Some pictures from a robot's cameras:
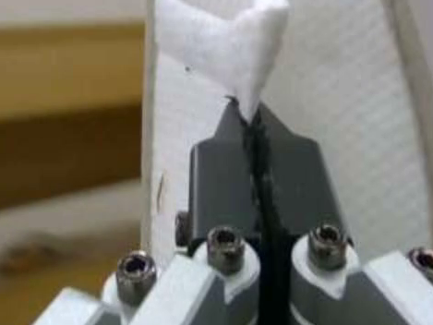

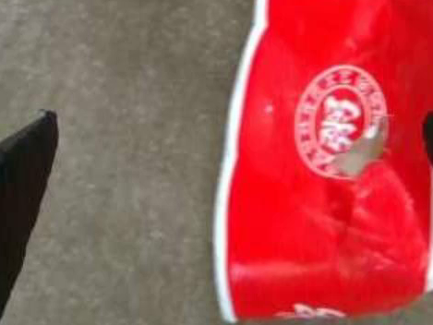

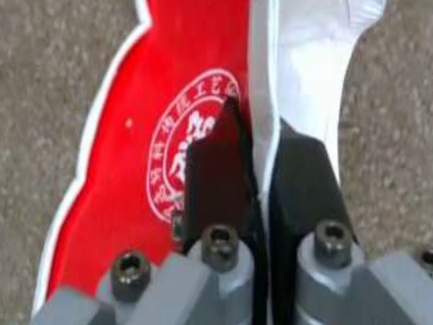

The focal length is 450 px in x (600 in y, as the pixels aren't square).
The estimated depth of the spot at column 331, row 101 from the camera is 0.147 m.
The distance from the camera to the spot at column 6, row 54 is 0.172 m.
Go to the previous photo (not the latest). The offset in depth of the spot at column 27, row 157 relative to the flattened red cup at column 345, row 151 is -0.082 m.
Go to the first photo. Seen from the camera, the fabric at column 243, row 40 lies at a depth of 0.149 m.
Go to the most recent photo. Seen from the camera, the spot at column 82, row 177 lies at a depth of 0.169 m.
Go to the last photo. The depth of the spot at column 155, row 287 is 0.079 m.
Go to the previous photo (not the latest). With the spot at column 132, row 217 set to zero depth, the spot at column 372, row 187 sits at -0.059 m.
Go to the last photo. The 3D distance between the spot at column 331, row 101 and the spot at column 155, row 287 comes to 0.090 m.
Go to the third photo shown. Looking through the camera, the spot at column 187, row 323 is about 0.073 m away.
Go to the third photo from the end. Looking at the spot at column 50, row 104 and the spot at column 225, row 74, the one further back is the spot at column 50, row 104.
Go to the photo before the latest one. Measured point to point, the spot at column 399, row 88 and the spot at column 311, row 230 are 0.056 m apart.
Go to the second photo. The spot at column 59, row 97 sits 0.250 m from the camera.
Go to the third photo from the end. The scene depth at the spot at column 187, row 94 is 0.168 m.
